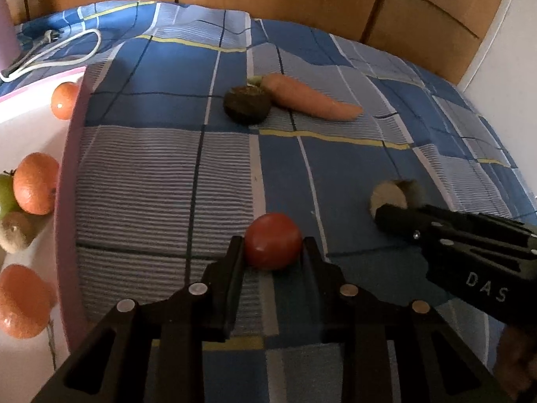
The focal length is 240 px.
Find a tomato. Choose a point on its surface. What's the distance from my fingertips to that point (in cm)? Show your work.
Where the fingertips would meet: pixel (271, 242), depth ≈ 13.1 cm
Tomato: pixel (273, 238), depth ≈ 11.1 cm
Ahead = object depth − fingertip depth = 11.1 − 13.1 = -2.0 cm
Right of the fingertips ≈ 0.1 cm
Down from the fingertips ≈ -0.7 cm
Distance = √(ahead² + right² + down²) = √((-2.0)² + 0.1² + (-0.7)²) = 2.1 cm
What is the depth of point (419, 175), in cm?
20.0
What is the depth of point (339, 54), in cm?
34.4
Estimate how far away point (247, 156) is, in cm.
17.6
